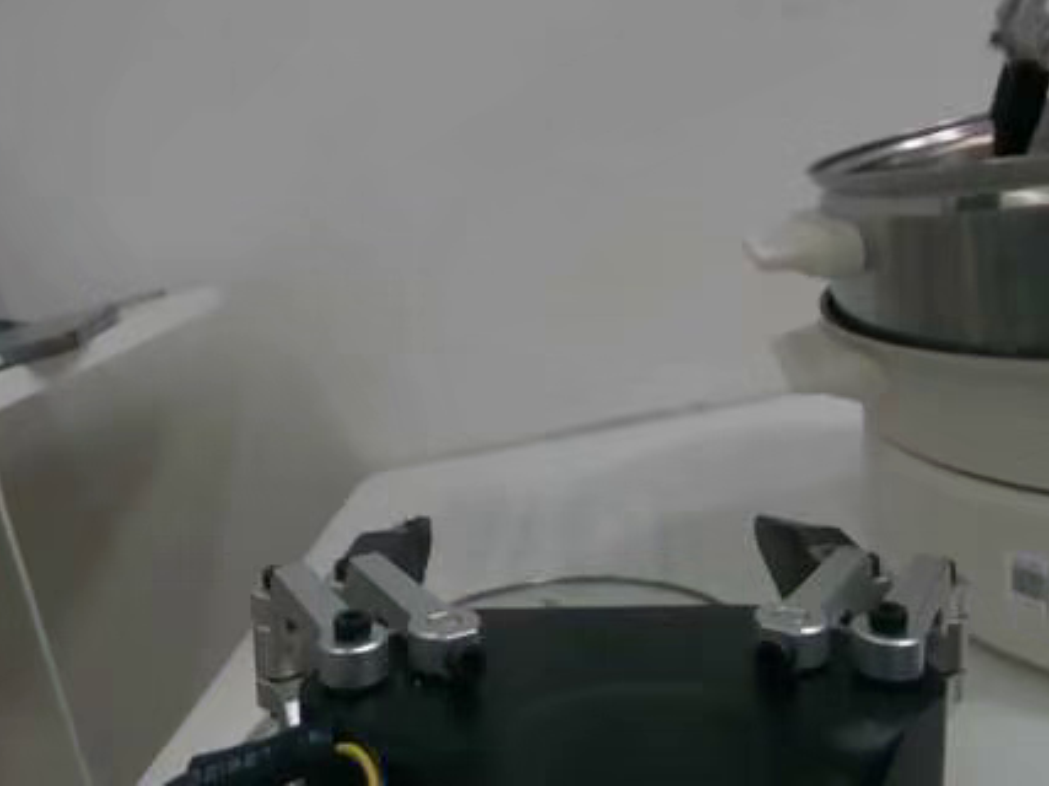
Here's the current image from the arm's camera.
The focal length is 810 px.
Question: The white handle at <816, 244> length?
Answer: 52 mm

Question: Can you tell how far the white handle at <816, 244> is from the camera?
Answer: 361 mm

